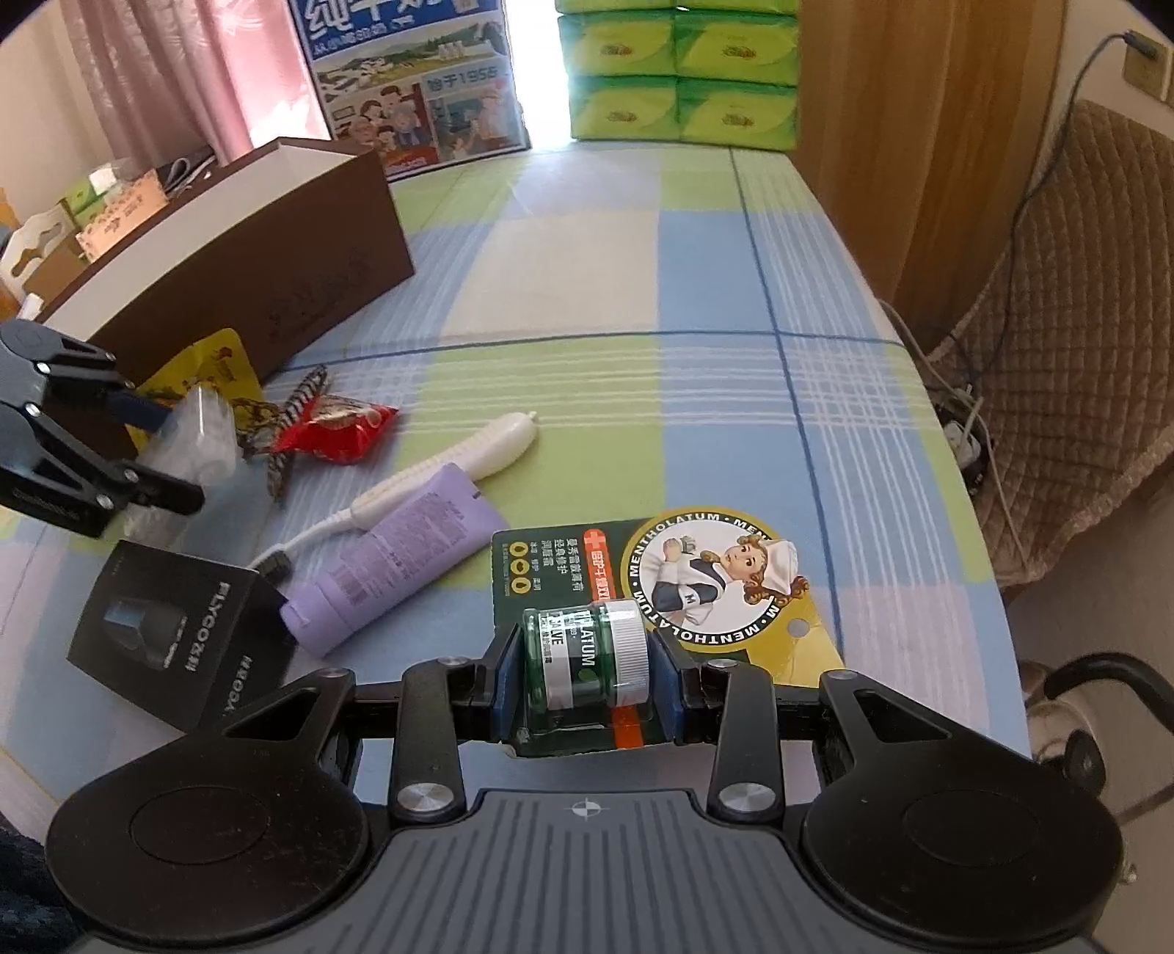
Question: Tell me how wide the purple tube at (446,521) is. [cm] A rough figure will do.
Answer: 3 centimetres wide.

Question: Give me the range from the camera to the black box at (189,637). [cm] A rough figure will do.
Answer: 19 centimetres.

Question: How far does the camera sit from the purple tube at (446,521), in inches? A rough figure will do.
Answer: The depth is 10 inches.

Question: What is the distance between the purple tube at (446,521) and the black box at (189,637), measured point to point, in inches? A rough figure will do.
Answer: approx 5 inches

